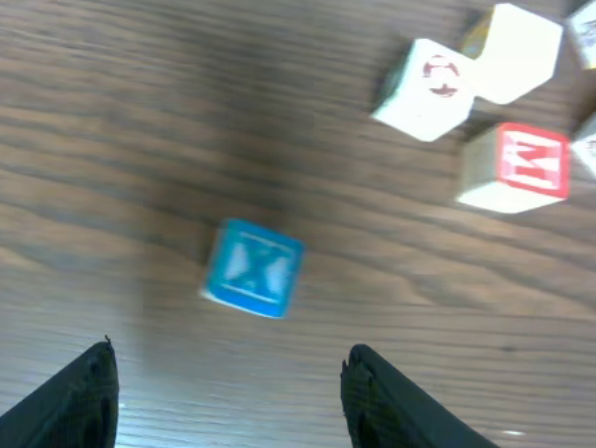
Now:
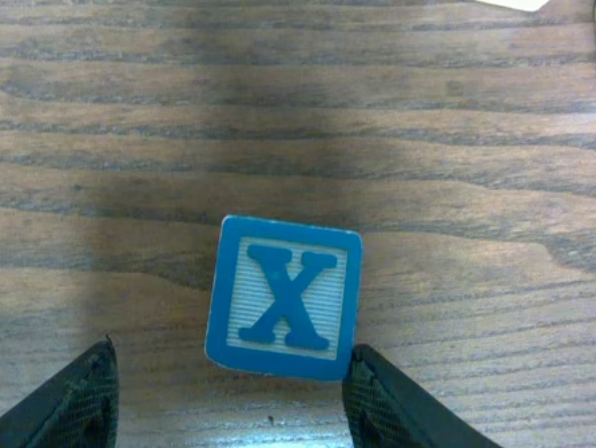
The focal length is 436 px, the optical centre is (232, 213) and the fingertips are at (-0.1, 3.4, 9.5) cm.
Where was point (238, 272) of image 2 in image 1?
[234, 248]
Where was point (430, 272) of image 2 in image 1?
[342, 283]
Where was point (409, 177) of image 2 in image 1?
[340, 224]
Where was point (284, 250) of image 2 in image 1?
[261, 243]
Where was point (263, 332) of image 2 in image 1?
[241, 283]
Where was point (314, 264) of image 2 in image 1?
[277, 253]
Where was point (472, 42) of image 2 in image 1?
[390, 152]
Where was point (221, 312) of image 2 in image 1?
[220, 267]
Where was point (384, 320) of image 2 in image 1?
[310, 306]
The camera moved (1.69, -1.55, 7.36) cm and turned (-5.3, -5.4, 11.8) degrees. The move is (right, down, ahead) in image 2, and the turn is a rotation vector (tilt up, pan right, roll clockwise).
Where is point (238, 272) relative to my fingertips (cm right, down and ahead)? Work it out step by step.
Match in image 1: (234, 248)
Lens distortion: small
With the camera's turn undone = (234, 248) rotated by (5.3, 5.4, -11.8) degrees = (278, 203)
Shift in y = 203 - 272 = -69 px
Pixels from centre = 203 - 213 = -10 px
Depth = (focal length × move down - pixels from centre × move ahead) / shift = (436 × (-1.55) - (-10) × 7.36) / (-69) = (-675.8 - (-73.6)) / (-69) = -602.2 / (-69) = 8.7 cm
Right of the camera = (x - centre x) × depth / focal length = (238 - 232) × 8.7 / 436 = 0.1 cm
Down from the camera = (y - centre y) × depth / focal length = (272 - 213) × 8.7 / 436 = 1.2 cm
From the fingertips = (right, down, depth) - fingertips = (0.1, 1.2, 8.7) - (-0.1, 3.4, 9.5) = (0.2, -2.2, -0.8) cm
If I closed now, would that point be between the fingertips? no
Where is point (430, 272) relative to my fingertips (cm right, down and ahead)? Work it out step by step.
Match in image 1: (342, 283)
Lens distortion: small
With the camera's turn undone = (342, 283) rotated by (5.3, 5.4, -11.8) degrees = (394, 215)
Shift in y = 215 - 272 = -57 px
Pixels from centre = 215 - 213 = 2 px
Depth = (focal length × move down - pixels from centre × move ahead) / shift = (436 × (-1.55) - 2 × 7.36) / (-57) = (-675.8 - 14.72) / (-57) = -690.52 / (-57) = 12.1 cm
Right of the camera = (x - centre x) × depth / focal length = (430 - 232) × 12.1 / 436 = 5.5 cm
Down from the camera = (y - centre y) × depth / focal length = (272 - 213) × 12.1 / 436 = 1.6 cm
From the fingertips = (right, down, depth) - fingertips = (5.5, 1.6, 12.1) - (-0.1, 3.4, 9.5) = (5.6, -1.8, 2.6) cm
If I closed now, would that point be between the fingertips? no
